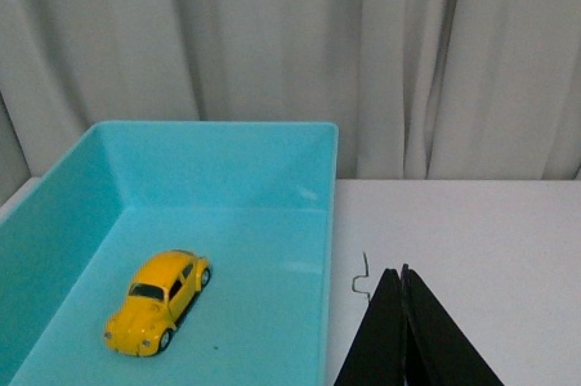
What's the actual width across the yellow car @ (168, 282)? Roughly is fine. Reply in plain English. roughly 5 centimeters
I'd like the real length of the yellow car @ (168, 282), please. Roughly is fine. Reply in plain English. Estimated 9 centimeters.
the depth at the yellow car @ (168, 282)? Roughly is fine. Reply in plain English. Its depth is about 40 centimeters.
